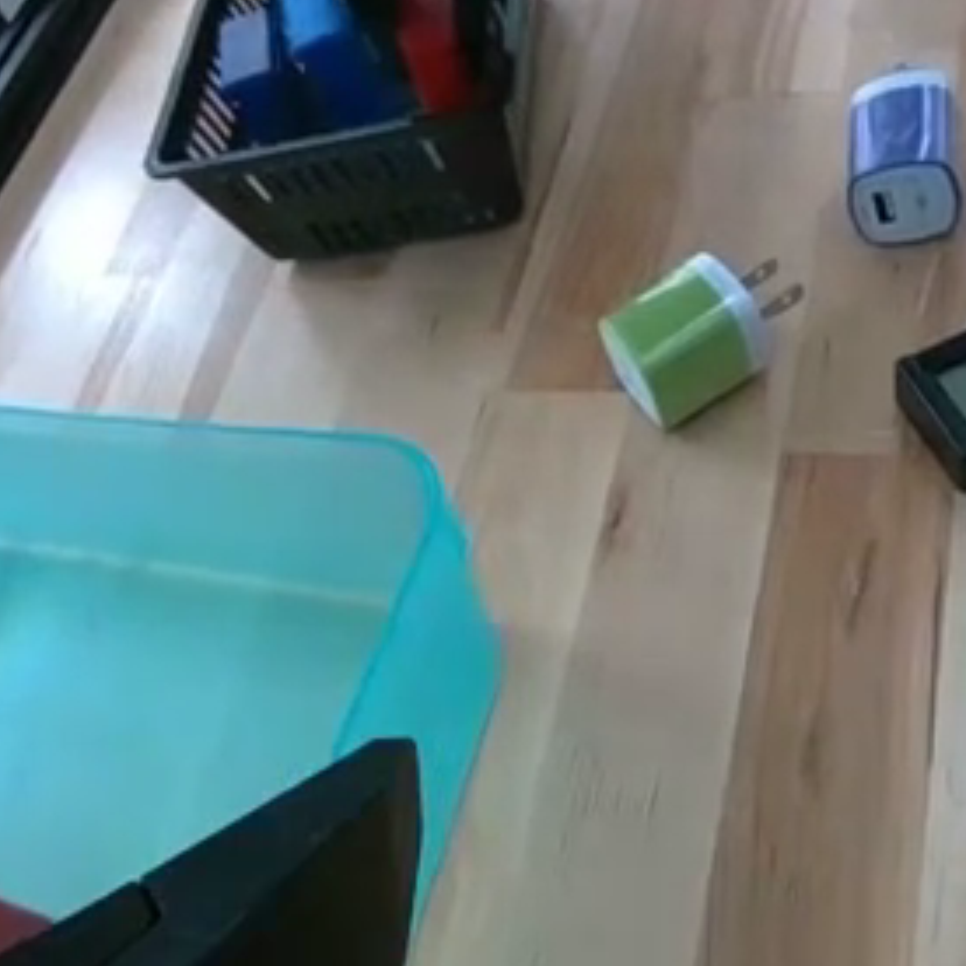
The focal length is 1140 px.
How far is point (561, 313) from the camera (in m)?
0.338
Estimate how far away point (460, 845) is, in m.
0.265
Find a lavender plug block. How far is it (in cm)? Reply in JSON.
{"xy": [901, 155], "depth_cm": 29.5}
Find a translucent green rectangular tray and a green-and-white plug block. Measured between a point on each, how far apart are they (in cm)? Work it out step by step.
Translucent green rectangular tray: pixel (369, 537), depth ≈ 27.9 cm
Green-and-white plug block: pixel (687, 337), depth ≈ 28.6 cm
Difference in the image plane ≈ 9.4 cm
Depth difference = 28.6 - 27.9 = 0.7 cm
Straight-line distance = √(difference in the image plane² + depth difference²) = √(9.4² + 0.7²) = 9.4 cm
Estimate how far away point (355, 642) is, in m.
0.299
